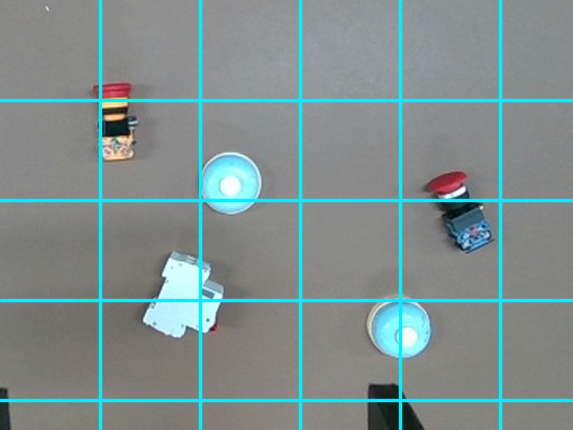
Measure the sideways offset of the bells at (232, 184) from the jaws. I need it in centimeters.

right by 1.9 cm

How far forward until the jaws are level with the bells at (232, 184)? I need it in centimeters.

roughly 44.3 cm

